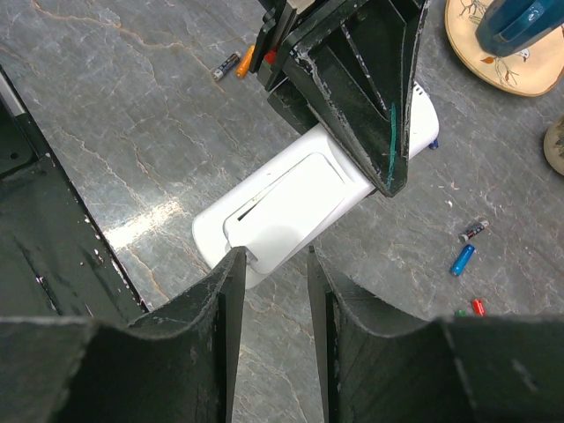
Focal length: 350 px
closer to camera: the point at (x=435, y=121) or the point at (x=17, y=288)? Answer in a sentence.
The point at (x=435, y=121) is closest.
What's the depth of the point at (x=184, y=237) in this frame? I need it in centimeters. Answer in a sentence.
The depth is 34 cm.
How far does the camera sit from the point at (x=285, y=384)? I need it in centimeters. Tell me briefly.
33 cm or so.
